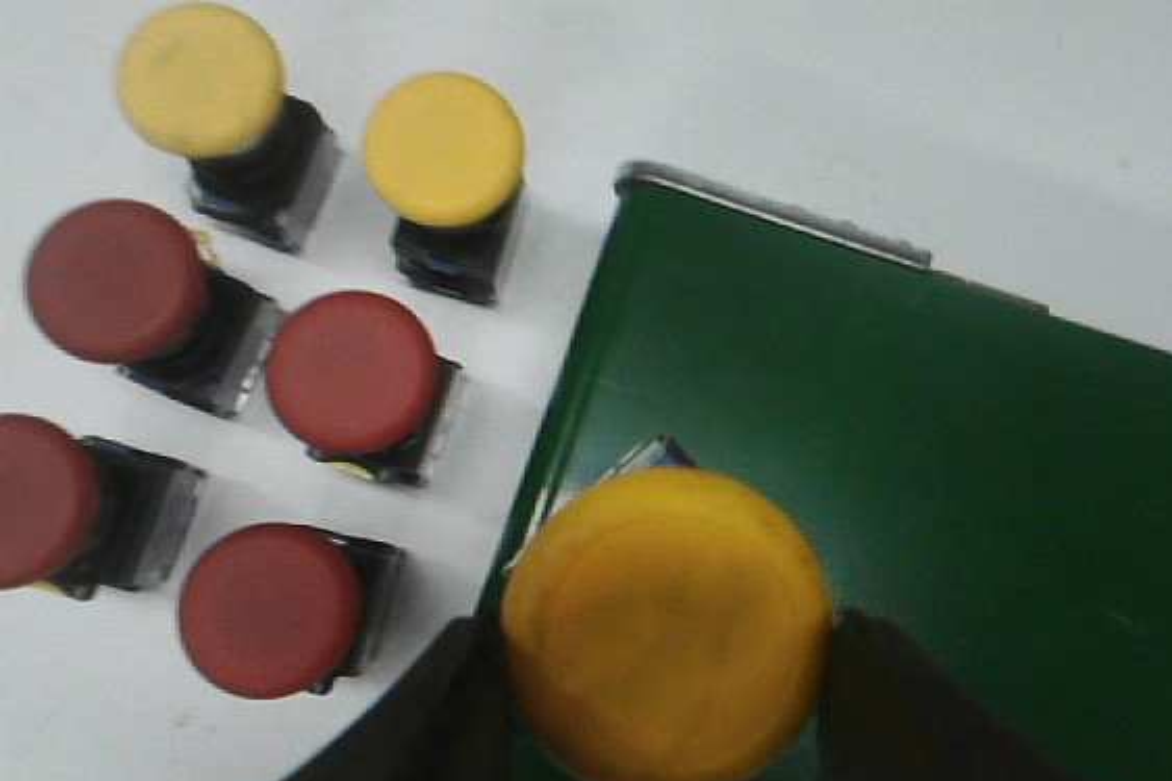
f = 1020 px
After swapping the yellow button located at (442, 134) with the red button located at (117, 282), is the yellow button located at (442, 134) on the right or left side of the red button located at (117, 282), as seen by the camera?
=> Left.
When pixel columns are numbered from the left, which object has the smaller column index, the red button located at (117, 282) or the yellow button located at (442, 134)?
=> The red button.
If pixel rows were numbered from the bottom of the photo upward, which of the red button located at (117, 282) or the yellow button located at (442, 134) would sit on a higher-numbered row?
=> The yellow button.
